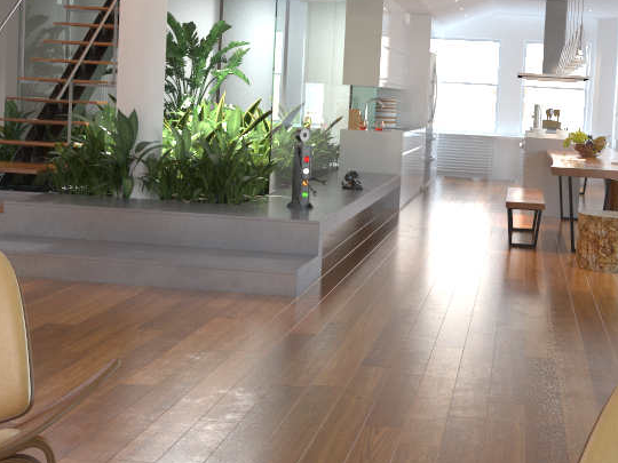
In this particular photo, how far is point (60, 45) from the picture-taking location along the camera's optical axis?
9.74 meters

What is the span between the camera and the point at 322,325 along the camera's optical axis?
5.23m

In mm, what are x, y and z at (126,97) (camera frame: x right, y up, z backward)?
(-1279, 948, -7281)

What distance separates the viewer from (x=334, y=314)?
5.48 m

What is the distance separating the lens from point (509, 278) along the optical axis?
6769mm

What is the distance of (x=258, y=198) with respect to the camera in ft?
25.2

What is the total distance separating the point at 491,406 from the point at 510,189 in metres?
5.53

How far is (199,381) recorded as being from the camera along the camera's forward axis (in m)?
4.19

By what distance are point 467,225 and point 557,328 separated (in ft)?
14.0

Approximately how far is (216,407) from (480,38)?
12308 mm

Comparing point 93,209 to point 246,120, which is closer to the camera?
point 93,209

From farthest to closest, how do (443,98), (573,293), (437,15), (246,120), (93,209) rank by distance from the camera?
(443,98) → (437,15) → (246,120) → (93,209) → (573,293)

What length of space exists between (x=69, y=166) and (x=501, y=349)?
3.90 m

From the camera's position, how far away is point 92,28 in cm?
909

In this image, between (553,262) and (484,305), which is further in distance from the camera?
(553,262)

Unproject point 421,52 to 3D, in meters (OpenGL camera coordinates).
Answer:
(1.45, 2.31, -12.91)

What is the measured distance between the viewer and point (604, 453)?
1.81m

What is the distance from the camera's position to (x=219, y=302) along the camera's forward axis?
225 inches

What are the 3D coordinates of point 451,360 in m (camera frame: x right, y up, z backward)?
(0.65, -0.58, -4.60)

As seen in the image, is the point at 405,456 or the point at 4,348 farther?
the point at 405,456

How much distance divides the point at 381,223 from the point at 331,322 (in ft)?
13.9

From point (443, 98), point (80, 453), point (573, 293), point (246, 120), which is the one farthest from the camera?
point (443, 98)

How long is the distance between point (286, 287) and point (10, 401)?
130 inches
